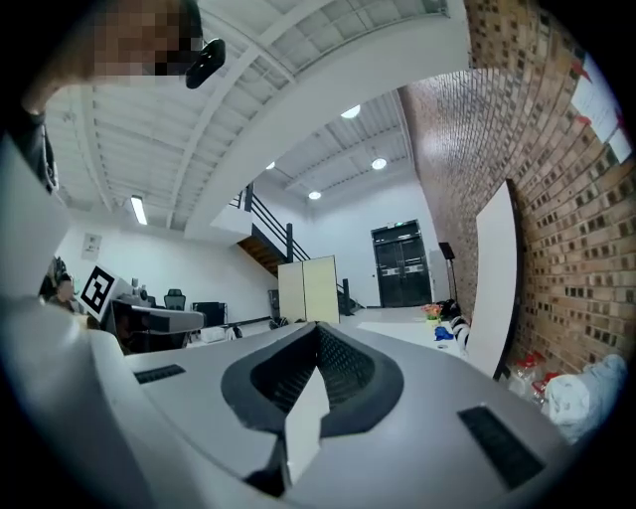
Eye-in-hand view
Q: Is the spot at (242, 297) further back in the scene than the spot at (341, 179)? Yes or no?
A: No.
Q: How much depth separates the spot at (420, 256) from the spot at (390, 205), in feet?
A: 2.8 ft.
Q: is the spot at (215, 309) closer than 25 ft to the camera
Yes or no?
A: Yes.
